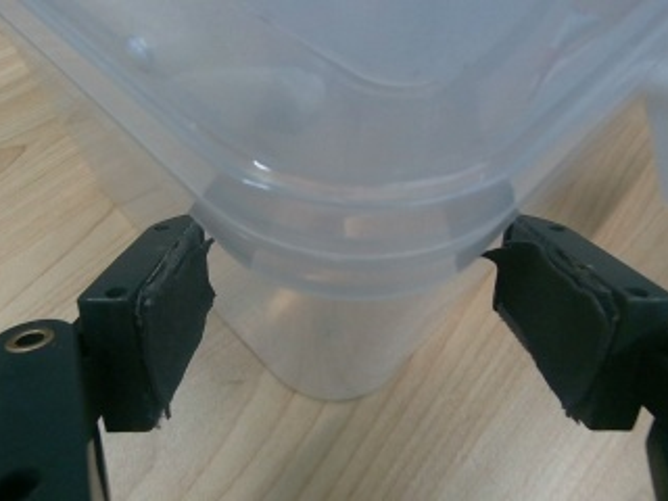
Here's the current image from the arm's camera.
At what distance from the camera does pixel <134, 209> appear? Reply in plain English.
From the viewpoint of this photo, pixel <134, 209> is 7.4 in away.
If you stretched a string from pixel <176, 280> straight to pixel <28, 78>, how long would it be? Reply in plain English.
Taking depth into account, pixel <176, 280> and pixel <28, 78> are 9.6 in apart.
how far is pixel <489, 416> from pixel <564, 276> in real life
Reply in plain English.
Measured in 3D, the distance from pixel <564, 276> to pixel <489, 416> is 3.7 in.
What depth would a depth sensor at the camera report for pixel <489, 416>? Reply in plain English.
The z-distance from the camera to pixel <489, 416> is 6.2 in.
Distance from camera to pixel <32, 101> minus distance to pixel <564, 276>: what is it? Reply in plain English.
Measured from the camera, pixel <32, 101> sits behind pixel <564, 276> by 6.2 in.
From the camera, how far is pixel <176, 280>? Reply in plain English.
From where the picture was taken, pixel <176, 280> is about 3.3 in away.
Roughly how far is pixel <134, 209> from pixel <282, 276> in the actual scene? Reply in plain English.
A string stretched from pixel <134, 209> to pixel <282, 276> would measure 4.9 in.
